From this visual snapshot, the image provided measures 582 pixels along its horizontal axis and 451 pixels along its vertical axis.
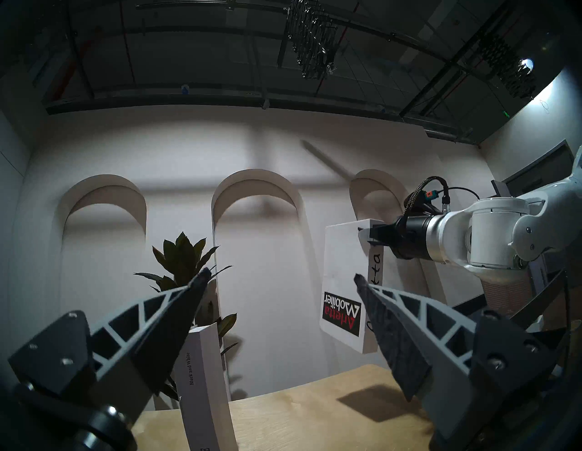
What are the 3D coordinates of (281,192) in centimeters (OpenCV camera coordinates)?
(-3.3, -31.5, 219.2)

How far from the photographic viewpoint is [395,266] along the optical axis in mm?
2195

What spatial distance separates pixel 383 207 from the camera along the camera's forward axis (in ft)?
8.017

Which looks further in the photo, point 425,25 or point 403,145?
point 425,25

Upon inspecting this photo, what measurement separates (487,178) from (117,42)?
6.425 m

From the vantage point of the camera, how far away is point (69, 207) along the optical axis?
1593 mm

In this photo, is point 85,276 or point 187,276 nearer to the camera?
point 187,276

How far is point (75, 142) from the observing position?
1640mm

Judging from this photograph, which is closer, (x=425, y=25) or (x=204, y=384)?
(x=204, y=384)

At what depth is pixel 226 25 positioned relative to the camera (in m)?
2.822

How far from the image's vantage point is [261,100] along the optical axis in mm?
2273

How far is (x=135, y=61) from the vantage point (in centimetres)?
291.9

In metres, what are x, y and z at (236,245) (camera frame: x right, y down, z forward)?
(-0.416, 0.187, 1.889)

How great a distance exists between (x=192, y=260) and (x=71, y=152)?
62.94 inches

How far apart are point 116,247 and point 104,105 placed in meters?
1.439

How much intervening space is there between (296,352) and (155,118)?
2418 mm

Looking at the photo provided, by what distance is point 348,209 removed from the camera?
207.6 cm

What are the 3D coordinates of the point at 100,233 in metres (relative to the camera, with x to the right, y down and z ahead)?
(-1.509, 0.077, 1.629)

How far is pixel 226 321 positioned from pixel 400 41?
2681 mm

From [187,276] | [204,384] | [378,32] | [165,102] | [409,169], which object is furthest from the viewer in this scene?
[409,169]

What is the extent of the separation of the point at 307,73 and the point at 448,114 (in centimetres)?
516.6

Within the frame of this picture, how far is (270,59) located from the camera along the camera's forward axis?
3.466 metres

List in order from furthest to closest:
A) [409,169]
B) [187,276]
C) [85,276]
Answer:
[409,169]
[85,276]
[187,276]
